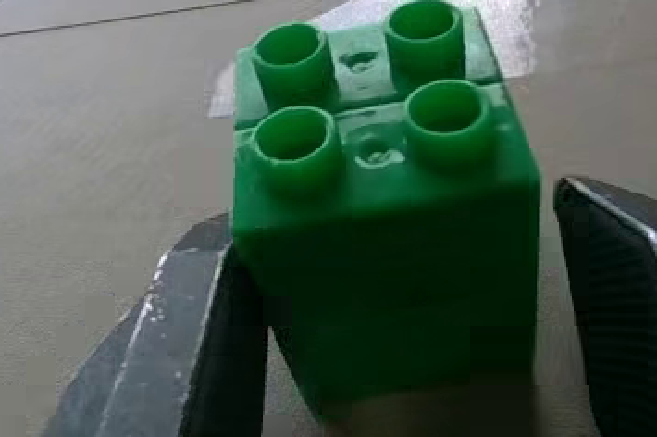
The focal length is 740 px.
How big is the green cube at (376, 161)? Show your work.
Physical size ≈ 4.7 cm
Opposite edges: (348, 28), (425, 386)
Size in pixels = √((425 − 348)² + (386 − 28)²) = 366 px
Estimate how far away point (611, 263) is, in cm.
8.9
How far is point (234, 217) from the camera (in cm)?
7.7
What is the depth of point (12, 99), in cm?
15.5
